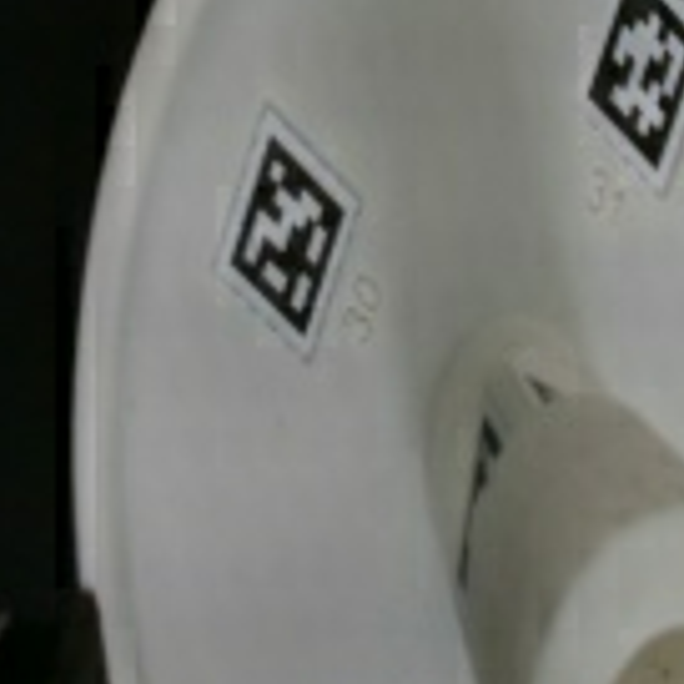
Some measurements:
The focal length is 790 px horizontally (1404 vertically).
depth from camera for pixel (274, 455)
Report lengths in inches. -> Pixel (274, 455) sits about 7.6 in away.
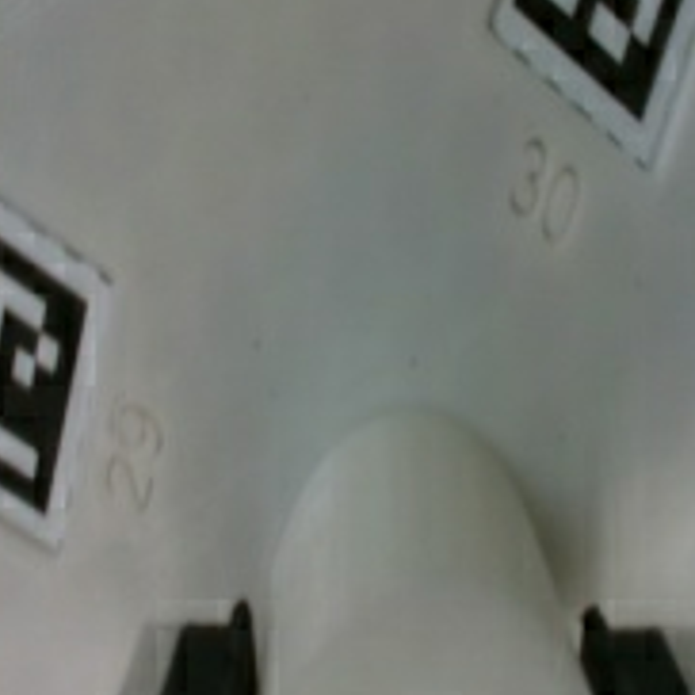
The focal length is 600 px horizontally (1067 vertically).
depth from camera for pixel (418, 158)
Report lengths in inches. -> Pixel (418, 158) sits about 3.8 in away.
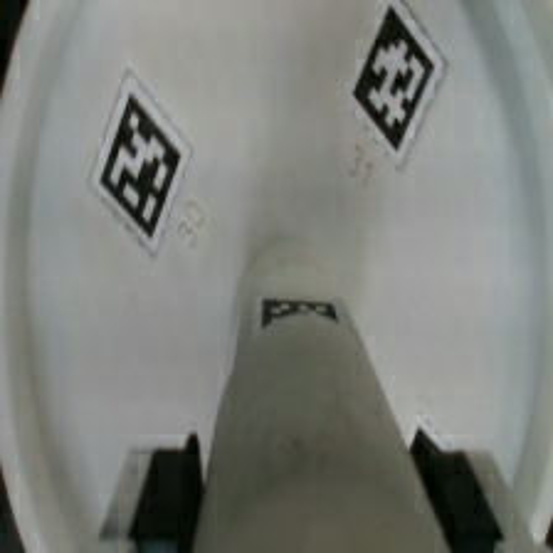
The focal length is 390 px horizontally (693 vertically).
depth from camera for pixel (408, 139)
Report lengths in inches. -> Pixel (408, 139) sits about 5.3 in away.
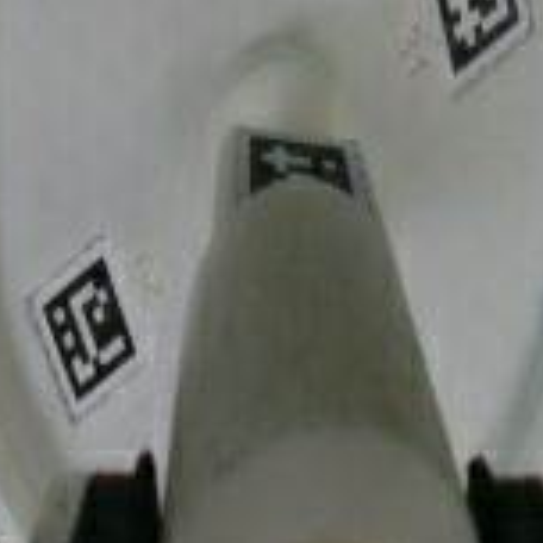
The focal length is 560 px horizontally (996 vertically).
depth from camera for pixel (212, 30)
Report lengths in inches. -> Pixel (212, 30) sits about 6.1 in away.
